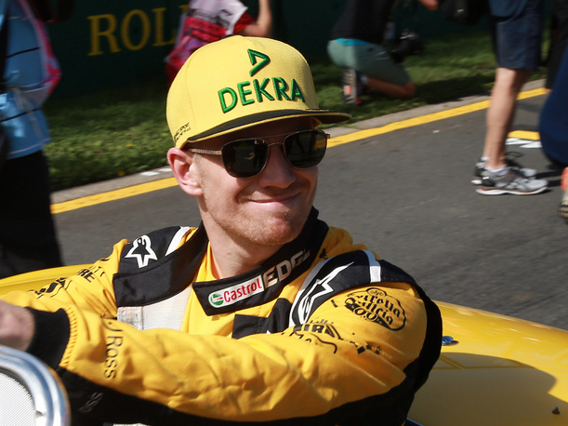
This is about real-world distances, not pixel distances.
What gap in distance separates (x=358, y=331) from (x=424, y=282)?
3.45 metres

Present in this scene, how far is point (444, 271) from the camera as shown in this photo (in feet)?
17.9

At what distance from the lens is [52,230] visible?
3.42 metres

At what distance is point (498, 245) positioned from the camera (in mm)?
5860

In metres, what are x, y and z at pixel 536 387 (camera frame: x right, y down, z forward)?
(0.51, 0.35, 2.34)

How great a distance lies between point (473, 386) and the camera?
7.68 feet

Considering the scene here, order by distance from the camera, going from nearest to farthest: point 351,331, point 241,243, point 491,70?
point 351,331 → point 241,243 → point 491,70

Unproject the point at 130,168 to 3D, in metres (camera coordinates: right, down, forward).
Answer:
(-0.98, -0.28, 7.24)

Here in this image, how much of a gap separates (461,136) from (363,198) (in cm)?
176

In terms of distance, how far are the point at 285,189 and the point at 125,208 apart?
14.6 ft

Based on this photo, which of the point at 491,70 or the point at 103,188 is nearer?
the point at 103,188

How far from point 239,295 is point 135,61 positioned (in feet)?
26.4

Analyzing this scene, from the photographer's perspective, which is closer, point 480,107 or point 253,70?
point 253,70

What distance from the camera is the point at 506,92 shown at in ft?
21.6

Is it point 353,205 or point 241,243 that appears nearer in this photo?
point 241,243

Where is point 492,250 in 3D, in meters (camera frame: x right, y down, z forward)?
(1.04, 0.19, 5.77)

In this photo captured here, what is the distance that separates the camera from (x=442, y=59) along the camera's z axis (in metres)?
11.2

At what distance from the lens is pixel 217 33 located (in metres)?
8.52

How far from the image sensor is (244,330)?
2094 mm

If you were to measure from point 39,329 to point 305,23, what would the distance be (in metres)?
9.85

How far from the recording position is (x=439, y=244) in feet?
19.3

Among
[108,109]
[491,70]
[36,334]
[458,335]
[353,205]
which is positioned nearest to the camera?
[36,334]

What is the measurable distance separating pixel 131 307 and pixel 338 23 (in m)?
7.09
